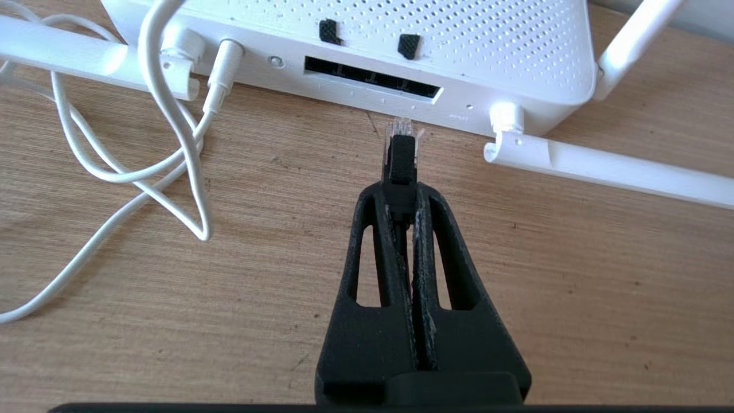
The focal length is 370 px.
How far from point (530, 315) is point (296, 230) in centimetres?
10.5

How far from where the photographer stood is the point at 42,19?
15.6 centimetres

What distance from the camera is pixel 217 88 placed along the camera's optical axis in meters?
0.134

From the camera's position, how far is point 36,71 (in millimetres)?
147

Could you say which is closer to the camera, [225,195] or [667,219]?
[225,195]

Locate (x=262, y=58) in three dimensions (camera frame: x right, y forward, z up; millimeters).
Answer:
(-42, 148, 61)

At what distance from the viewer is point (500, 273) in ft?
0.530

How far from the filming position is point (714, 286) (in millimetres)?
181

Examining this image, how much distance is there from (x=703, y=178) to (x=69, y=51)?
259mm

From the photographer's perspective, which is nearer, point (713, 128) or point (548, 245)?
point (548, 245)

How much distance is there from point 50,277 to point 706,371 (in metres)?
0.267

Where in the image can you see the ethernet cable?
[401, 128]

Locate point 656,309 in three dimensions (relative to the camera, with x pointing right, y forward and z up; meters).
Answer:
(0.133, 0.171, -0.045)

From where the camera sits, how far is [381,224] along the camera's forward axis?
0.107 metres

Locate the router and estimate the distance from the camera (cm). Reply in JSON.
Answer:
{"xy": [367, 57], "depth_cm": 14.1}

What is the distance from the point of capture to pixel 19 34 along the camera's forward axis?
125 millimetres

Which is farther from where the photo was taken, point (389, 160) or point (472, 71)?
point (472, 71)

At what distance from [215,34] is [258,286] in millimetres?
95

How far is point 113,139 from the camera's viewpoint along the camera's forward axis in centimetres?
14.7
